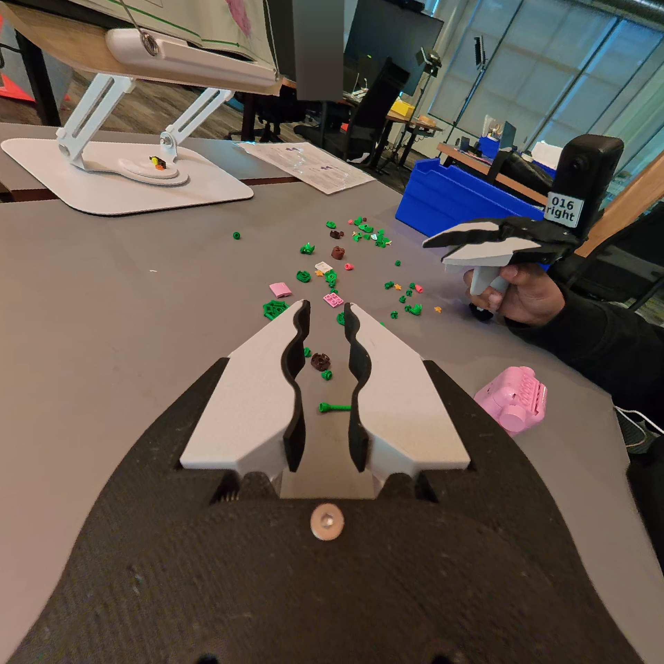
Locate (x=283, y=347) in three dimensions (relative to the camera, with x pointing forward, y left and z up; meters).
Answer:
(0.100, 0.017, -0.005)

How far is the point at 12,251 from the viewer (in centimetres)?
20.7

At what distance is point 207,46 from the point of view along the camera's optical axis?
0.825 feet

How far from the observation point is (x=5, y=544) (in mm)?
112

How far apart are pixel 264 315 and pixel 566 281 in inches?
75.61

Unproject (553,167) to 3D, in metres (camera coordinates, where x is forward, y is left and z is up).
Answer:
(2.091, -1.660, 1.232)

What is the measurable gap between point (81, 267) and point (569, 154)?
0.45 metres

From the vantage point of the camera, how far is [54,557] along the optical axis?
0.372 ft

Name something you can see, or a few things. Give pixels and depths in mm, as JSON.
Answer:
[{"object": "printed sheet", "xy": [305, 167], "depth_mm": 594}, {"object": "white label", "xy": [562, 210], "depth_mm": 301}, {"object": "table", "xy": [108, 305], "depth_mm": 203}]

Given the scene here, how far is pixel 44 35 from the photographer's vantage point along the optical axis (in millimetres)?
157

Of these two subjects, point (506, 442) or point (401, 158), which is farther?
point (401, 158)

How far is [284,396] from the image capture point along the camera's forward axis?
3.17 inches

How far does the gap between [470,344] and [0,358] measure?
0.39m

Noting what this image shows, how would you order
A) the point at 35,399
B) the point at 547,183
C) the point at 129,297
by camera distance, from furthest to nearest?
the point at 547,183
the point at 129,297
the point at 35,399

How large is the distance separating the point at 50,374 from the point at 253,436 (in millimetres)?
168

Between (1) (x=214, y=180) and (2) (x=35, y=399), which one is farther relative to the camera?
(1) (x=214, y=180)

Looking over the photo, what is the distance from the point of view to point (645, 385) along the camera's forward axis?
1.130 feet

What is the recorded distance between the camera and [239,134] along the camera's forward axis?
9.102 ft
